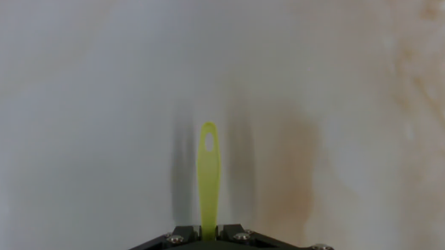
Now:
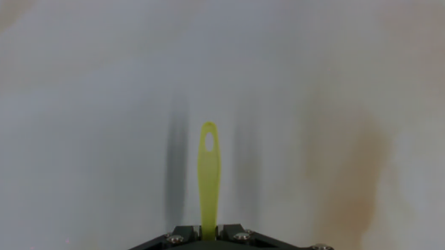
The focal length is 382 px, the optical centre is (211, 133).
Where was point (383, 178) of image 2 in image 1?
[319, 165]
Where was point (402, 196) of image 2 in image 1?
[342, 180]
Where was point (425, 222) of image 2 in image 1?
[370, 204]
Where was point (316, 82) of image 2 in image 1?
[236, 79]
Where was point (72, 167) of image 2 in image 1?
[1, 201]
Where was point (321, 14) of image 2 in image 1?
[231, 11]
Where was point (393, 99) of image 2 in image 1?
[317, 83]
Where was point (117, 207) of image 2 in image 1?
[51, 235]
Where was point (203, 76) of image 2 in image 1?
[121, 90]
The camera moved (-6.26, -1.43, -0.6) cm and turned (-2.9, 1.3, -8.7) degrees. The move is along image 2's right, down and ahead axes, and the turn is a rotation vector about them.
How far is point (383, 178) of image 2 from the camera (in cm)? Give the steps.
In image 1: (319, 165)
Lens distortion: small
Without the rotation = (319, 165) rotated by (2.9, -1.3, 8.7) degrees = (305, 161)
Disparity in x = 305 - 383 = -78 px
Pixels from centre = 305 - 211 = 94 px
Depth = (focal length · move right - pixels from centre · move ahead) / disparity = (382 · (-6.26) - 94 · (-0.6)) / (-78) = (-2391.32 - (-56.4)) / (-78) = -2334.92 / (-78) = 29.9 cm
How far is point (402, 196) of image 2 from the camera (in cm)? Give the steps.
In image 1: (342, 180)
Lens distortion: small
Without the rotation = (342, 180) rotated by (2.9, -1.3, 8.7) degrees = (325, 179)
Disparity in x = 325 - 402 = -77 px
Pixels from centre = 325 - 211 = 114 px
Depth = (focal length · move right - pixels from centre · move ahead) / disparity = (382 · (-6.26) - 114 · (-0.6)) / (-77) = (-2391.32 - (-68.4)) / (-77) = -2322.92 / (-77) = 30.2 cm
